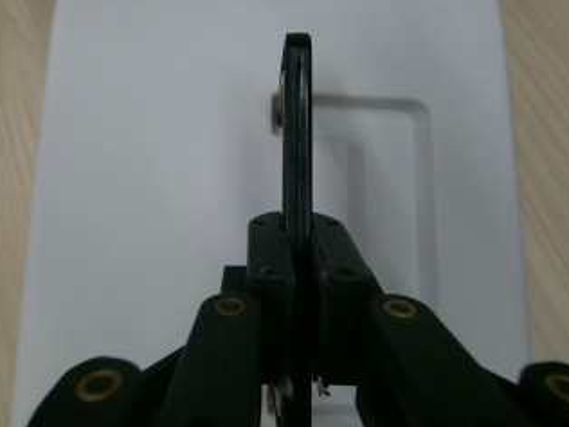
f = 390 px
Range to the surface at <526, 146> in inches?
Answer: 7.5 inches
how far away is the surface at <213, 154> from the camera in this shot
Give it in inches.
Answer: 6.6 inches
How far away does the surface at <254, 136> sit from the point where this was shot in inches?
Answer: 6.7 inches
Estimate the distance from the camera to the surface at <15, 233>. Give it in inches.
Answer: 7.0 inches
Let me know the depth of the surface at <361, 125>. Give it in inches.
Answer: 6.7 inches
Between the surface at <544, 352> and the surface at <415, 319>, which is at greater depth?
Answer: the surface at <544, 352>
